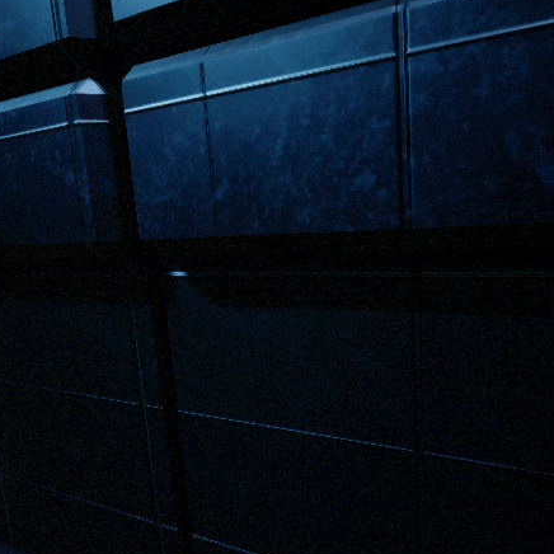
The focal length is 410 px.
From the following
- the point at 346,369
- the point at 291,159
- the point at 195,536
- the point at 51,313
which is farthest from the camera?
the point at 51,313

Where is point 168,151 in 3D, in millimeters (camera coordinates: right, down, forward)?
(-452, -526, 1705)

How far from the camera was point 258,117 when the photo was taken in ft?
4.94

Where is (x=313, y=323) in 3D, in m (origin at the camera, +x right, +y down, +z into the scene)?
(0.16, 0.20, 1.80)

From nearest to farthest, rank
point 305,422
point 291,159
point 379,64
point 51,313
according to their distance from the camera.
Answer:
point 379,64, point 291,159, point 305,422, point 51,313

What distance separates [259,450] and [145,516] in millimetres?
1013

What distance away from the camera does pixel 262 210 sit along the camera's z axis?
157 cm

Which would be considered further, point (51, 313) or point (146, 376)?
point (51, 313)

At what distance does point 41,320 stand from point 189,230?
147 centimetres

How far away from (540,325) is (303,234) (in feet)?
2.98

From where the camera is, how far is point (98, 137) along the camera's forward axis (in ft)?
6.29

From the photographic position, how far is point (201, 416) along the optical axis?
7.13 ft

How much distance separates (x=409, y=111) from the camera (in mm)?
1280

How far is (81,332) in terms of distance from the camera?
96.6 inches

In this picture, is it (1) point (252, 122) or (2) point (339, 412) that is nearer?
(1) point (252, 122)

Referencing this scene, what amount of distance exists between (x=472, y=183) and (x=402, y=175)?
216 millimetres

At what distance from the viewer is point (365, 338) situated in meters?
1.71

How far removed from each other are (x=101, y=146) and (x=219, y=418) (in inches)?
57.3

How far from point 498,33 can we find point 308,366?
1408 mm

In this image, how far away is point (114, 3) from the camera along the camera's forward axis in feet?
5.53

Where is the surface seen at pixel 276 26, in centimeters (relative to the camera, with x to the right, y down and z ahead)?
(0, -102, 163)

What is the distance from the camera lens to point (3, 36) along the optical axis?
1995mm

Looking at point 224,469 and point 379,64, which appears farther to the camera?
point 224,469
